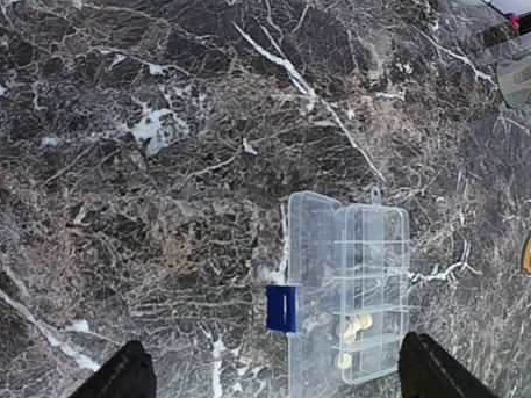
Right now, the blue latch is 11 centimeters from the gripper tips.
